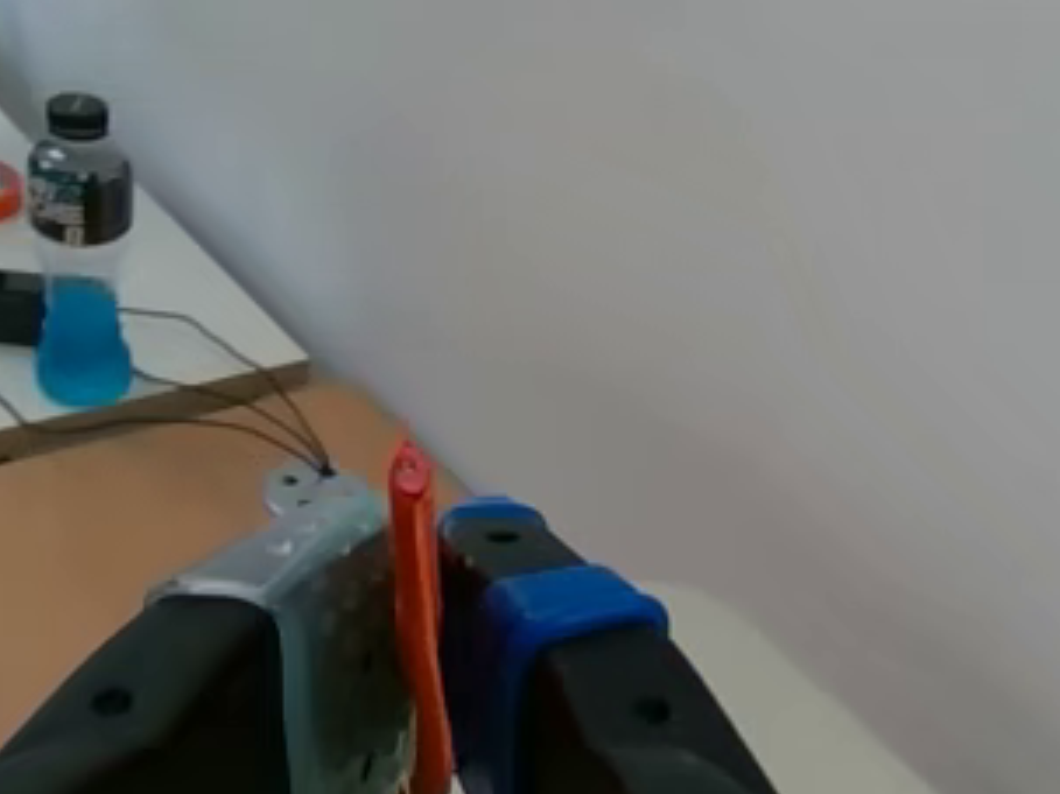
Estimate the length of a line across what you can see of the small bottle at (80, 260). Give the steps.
Real span: about 22.5 cm
Edges: (80, 96), (80, 407)
Span in pixels = 407 - 96 = 311 px
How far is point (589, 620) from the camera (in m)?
0.10
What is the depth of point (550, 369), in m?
0.91
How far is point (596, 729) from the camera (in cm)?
8.9
